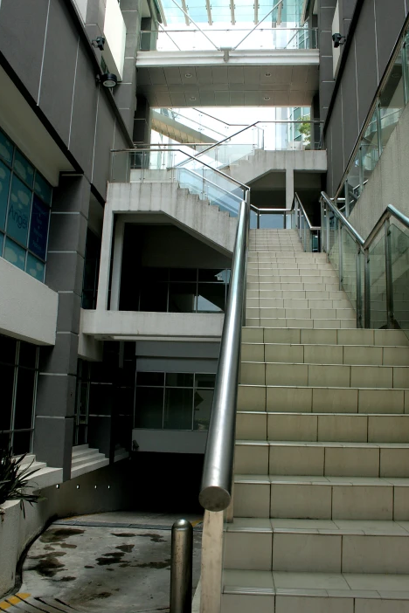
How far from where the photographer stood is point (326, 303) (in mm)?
7756

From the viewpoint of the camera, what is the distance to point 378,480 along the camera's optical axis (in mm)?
3437

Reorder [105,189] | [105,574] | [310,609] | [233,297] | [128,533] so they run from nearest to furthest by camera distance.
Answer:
[310,609] → [233,297] → [105,574] → [128,533] → [105,189]

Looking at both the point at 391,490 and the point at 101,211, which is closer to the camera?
the point at 391,490

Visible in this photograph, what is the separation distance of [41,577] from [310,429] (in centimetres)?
417

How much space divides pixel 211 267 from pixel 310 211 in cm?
706

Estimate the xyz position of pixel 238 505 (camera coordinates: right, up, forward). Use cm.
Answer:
(20, -117, 326)

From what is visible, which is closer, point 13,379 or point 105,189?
point 13,379

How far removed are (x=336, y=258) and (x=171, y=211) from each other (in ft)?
17.6

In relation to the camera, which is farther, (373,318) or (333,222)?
(333,222)

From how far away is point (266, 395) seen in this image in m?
4.36

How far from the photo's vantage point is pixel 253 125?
66.4 ft

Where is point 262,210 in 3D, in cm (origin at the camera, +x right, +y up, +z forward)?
(207, 345, 1960)

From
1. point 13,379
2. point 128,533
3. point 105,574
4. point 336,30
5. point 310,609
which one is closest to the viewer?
point 310,609

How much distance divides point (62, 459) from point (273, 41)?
17.6m

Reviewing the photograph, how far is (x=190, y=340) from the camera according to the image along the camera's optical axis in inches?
523

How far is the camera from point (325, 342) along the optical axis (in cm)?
570

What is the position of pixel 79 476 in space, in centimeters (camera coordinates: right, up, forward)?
(-275, -375, 1214)

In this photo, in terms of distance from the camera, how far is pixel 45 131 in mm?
10049

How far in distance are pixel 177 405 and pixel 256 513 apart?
1576 cm

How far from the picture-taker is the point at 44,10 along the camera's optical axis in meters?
9.49

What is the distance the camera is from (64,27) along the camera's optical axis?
10476mm

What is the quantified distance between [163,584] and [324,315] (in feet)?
12.2
